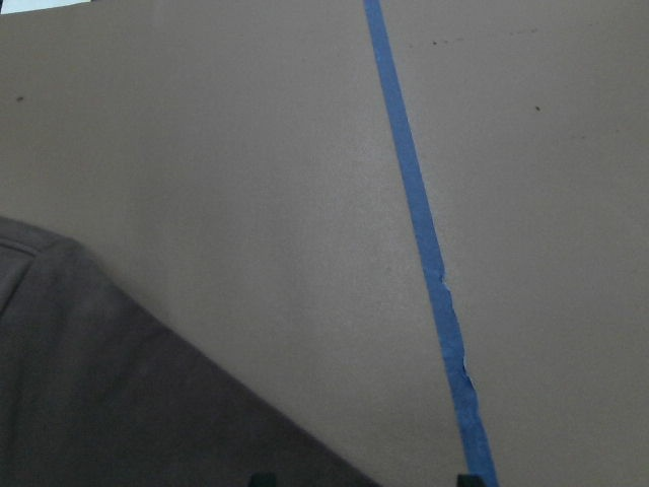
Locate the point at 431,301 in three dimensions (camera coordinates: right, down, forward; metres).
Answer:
(0.048, 0.027, 0.211)

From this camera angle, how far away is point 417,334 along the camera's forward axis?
0.20 meters

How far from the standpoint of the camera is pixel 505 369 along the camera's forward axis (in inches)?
7.74

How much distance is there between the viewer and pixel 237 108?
0.872ft

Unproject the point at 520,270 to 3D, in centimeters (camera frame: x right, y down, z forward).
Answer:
(9.0, 1.3, 21.6)

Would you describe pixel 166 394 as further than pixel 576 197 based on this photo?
No

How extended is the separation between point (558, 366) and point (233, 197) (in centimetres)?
16.9

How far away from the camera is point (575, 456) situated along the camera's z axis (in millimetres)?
181

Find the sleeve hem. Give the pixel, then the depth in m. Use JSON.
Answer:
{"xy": [24, 236], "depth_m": 0.233}

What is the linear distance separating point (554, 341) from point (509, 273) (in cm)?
3.4

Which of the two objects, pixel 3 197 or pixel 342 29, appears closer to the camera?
pixel 3 197

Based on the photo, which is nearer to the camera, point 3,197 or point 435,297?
point 435,297

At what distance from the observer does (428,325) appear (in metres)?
0.21

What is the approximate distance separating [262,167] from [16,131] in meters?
0.14

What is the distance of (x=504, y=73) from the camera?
0.27 meters

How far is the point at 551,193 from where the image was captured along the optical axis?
233 mm

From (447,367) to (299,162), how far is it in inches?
4.93

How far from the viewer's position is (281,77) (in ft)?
0.90
